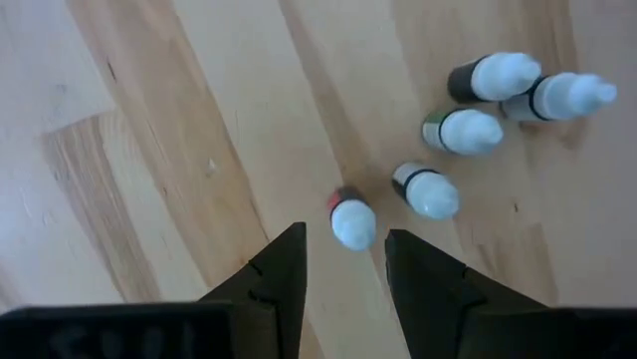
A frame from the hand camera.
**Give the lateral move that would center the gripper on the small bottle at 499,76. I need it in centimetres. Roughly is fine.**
For the small bottle at 499,76: 5 cm right.

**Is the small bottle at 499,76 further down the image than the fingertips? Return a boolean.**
False.

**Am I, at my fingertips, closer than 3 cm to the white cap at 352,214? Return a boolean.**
true

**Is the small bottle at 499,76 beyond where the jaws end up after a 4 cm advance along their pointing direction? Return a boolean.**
false

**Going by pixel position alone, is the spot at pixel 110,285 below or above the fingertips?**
The spot at pixel 110,285 appears below the fingertips in the 2D image.

